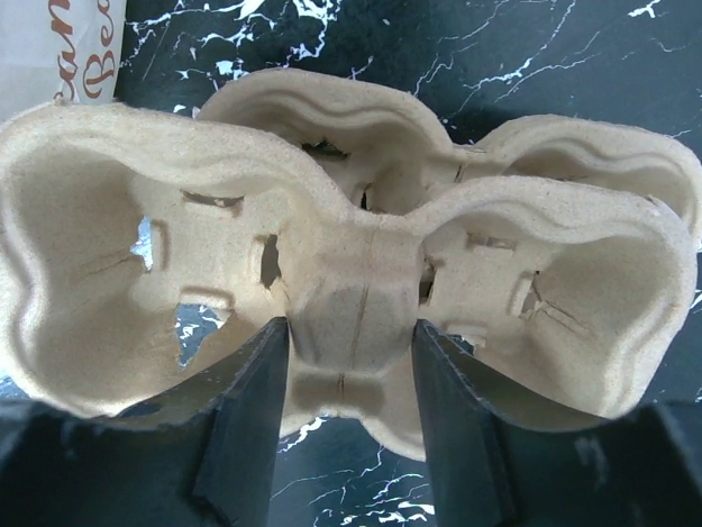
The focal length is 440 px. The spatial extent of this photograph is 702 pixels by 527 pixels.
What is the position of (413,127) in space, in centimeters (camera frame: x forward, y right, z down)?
(15.9, 2.3, -4.9)

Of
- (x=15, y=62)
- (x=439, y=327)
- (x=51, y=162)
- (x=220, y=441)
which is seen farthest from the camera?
(x=439, y=327)

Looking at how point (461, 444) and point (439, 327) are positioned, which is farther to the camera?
point (439, 327)

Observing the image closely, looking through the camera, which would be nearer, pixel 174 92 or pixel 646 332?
pixel 646 332

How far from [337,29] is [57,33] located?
114 millimetres

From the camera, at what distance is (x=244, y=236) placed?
16.0 centimetres

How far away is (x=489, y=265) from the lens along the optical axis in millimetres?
171

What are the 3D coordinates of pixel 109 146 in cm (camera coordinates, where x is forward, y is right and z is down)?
(11.4, -6.3, -3.0)

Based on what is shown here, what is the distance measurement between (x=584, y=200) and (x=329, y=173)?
0.114m

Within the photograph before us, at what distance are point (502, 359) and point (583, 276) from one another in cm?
4.9

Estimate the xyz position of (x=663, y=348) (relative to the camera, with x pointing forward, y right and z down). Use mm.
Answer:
(145, 105, 29)

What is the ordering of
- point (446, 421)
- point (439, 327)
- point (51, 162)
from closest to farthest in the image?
point (446, 421)
point (51, 162)
point (439, 327)

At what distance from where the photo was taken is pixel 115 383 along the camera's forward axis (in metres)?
0.150

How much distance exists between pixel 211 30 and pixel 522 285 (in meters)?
0.181

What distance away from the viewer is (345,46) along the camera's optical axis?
21.0cm

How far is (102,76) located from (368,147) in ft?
0.392

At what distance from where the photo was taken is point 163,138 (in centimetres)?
11.3

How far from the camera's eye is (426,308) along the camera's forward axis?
0.178 m

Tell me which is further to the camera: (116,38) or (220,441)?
(116,38)

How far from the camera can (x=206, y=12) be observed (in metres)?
0.203

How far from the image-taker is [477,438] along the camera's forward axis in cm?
7.1

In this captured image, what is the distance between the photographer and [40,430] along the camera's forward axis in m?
0.036

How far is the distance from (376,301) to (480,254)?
0.057 meters
